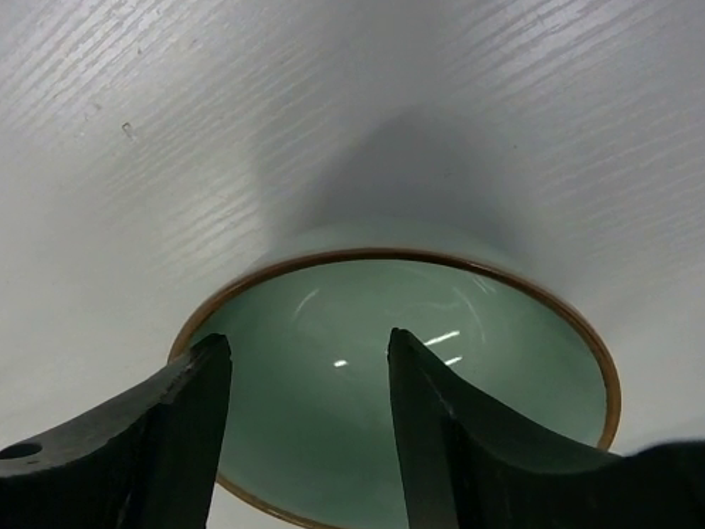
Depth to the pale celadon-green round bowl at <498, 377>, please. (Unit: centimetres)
approximately 19.2 centimetres
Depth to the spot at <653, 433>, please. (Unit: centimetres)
approximately 24.4 centimetres
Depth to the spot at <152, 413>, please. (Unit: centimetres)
approximately 8.7 centimetres
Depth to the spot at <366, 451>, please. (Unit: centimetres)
approximately 20.4 centimetres
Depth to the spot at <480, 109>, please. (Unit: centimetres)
approximately 16.3 centimetres
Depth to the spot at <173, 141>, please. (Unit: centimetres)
approximately 17.3 centimetres
